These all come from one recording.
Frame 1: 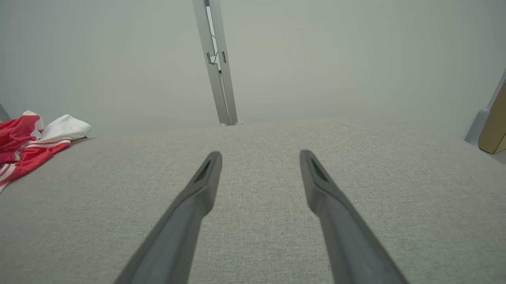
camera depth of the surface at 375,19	23 in.
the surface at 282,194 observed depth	10 in.
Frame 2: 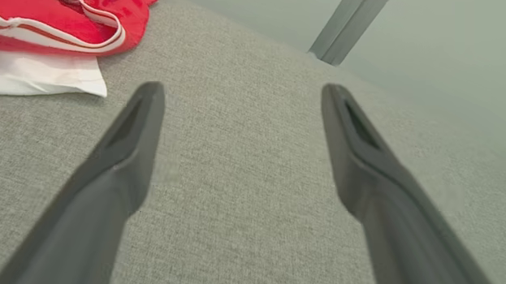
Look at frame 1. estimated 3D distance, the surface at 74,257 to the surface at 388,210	14 in.
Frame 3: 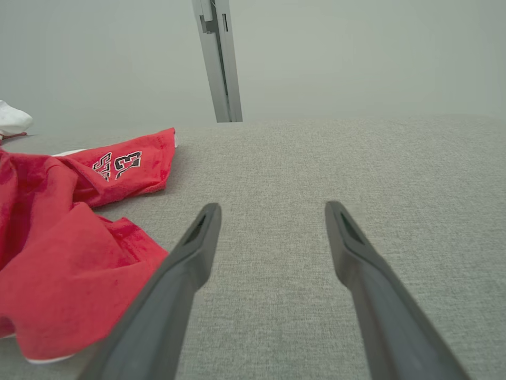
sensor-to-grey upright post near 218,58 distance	25 in.
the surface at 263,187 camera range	10 in.
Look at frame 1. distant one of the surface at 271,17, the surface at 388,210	The surface at 271,17.
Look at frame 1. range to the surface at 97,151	16 in.
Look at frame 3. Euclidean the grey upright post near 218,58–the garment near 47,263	24 in.
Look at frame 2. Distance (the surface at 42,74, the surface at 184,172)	4 in.
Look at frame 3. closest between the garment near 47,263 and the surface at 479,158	The garment near 47,263.
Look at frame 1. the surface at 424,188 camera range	10 in.
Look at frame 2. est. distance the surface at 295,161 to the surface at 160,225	5 in.
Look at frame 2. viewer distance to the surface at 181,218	9 in.
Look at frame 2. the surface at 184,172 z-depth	10 in.
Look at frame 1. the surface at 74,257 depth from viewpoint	8 in.
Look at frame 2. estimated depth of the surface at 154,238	9 in.
